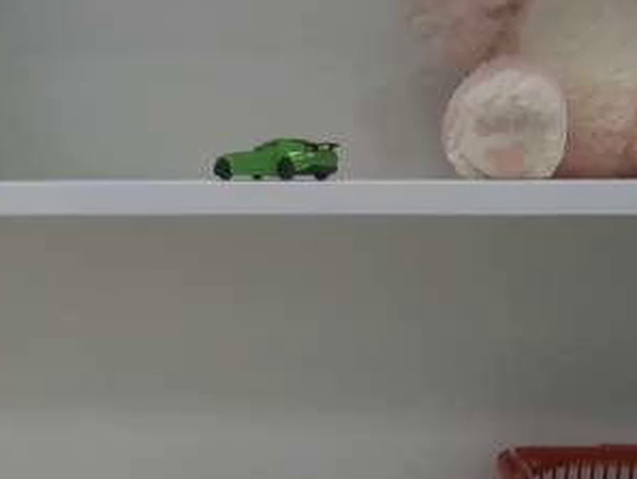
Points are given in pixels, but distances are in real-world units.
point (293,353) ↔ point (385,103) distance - 21.9 centimeters
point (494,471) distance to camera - 75.3 centimeters
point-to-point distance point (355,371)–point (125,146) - 27.4 centimeters
